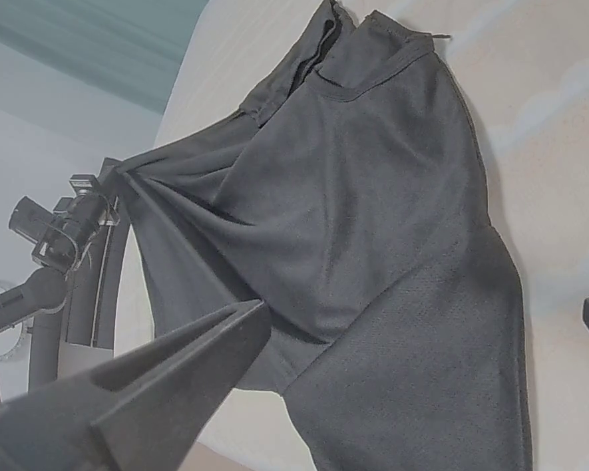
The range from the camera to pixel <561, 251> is 11.3cm.
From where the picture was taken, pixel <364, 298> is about 19.9cm away.
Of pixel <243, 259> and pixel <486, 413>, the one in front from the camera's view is pixel <486, 413>.
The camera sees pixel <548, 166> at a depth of 11.9cm.
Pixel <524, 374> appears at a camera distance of 11.9cm.
